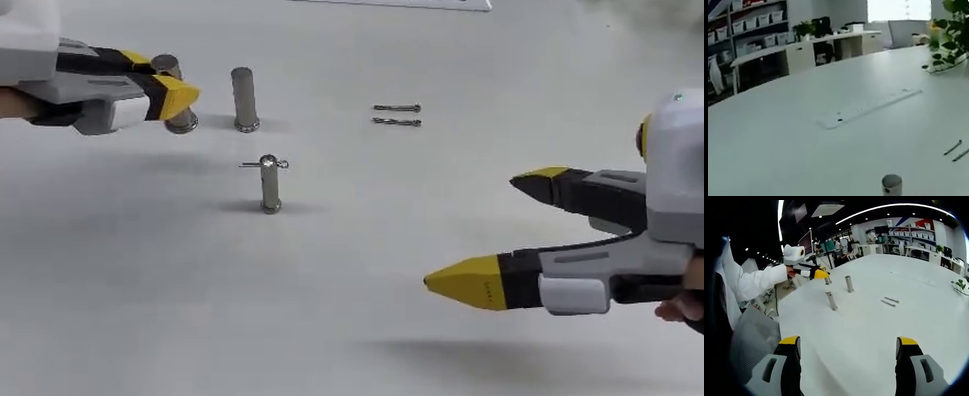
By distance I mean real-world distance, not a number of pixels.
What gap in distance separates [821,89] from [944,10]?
258.5 cm

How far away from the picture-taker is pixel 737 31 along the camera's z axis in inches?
173.37

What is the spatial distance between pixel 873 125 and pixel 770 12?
17.113 feet

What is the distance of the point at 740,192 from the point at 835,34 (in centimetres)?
355.5

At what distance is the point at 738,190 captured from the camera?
0.284 metres

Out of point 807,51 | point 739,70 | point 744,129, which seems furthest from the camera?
point 739,70

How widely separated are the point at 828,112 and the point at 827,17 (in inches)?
140.99

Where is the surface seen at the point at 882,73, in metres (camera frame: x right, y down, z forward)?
(0.160, -0.092, 0.738)

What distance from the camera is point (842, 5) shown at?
4.925 metres

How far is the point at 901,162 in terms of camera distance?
0.283 meters

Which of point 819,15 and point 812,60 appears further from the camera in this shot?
point 819,15

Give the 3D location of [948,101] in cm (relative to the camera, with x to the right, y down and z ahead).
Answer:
(27.3, 0.3, 45.0)

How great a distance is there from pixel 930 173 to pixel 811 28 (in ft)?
10.756

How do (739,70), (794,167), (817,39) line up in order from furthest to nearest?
(739,70)
(817,39)
(794,167)

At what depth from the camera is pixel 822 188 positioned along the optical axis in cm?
26.5

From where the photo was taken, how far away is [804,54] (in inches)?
112.11

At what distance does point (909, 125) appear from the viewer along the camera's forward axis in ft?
1.234

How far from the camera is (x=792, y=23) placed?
4967mm

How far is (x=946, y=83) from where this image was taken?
0.570 m

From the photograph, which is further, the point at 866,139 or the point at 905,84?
the point at 905,84

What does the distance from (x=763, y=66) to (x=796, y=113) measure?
12.547 ft

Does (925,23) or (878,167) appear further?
(925,23)

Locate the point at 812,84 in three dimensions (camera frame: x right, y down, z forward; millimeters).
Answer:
(-96, -52, 745)
